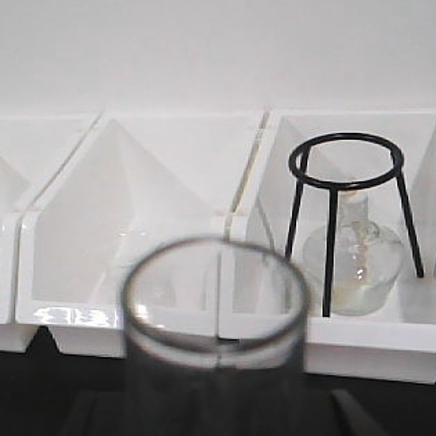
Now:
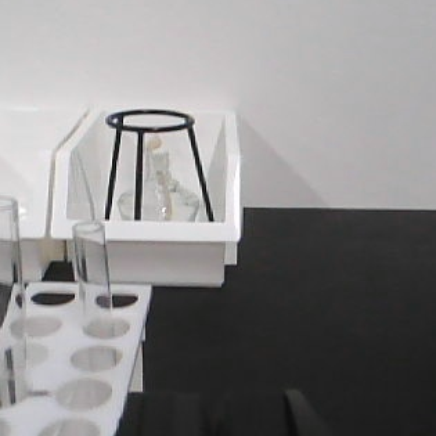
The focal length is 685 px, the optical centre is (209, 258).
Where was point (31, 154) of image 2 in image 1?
[201, 167]
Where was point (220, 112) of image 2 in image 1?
[433, 112]
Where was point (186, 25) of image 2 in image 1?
[392, 6]
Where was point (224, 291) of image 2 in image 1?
out of view
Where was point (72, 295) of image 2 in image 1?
out of view
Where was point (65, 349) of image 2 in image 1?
out of view
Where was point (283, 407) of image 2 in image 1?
on the gripper
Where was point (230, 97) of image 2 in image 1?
out of view
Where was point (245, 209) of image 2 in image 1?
out of view
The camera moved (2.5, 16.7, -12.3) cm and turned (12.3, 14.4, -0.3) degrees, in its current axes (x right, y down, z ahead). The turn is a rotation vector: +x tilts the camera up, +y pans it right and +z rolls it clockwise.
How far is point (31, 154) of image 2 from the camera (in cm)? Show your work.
Match in image 1: (201, 167)
Lens distortion: small
With the camera's turn undone = (201, 167) rotated by (-12.3, -14.4, 0.3) degrees = (25, 314)
Disparity in y = 314 - 154 = 160 px
Pixels from centre = 314 - 258 = 56 px
Depth = (focal length * move down - pixels from centre * move ahead) / disparity = (685 * 16.7 - 56 * (-12.3)) / 160 = (11439.5 - (-688.8)) / 160 = 12128.3 / 160 = 75.8 cm
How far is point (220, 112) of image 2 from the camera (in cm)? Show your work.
Match in image 1: (433, 112)
Lens distortion: small
With the camera's turn undone = (433, 112) rotated by (-12.3, -14.4, 0.3) degrees = (250, 266)
Disparity in y = 266 - 112 = 154 px
Pixels from centre = 266 - 258 = 8 px
Depth = (focal length * move down - pixels from centre * move ahead) / disparity = (685 * 16.7 - 8 * (-12.3)) / 154 = (11439.5 - (-98.4)) / 154 = 11537.9 / 154 = 74.9 cm
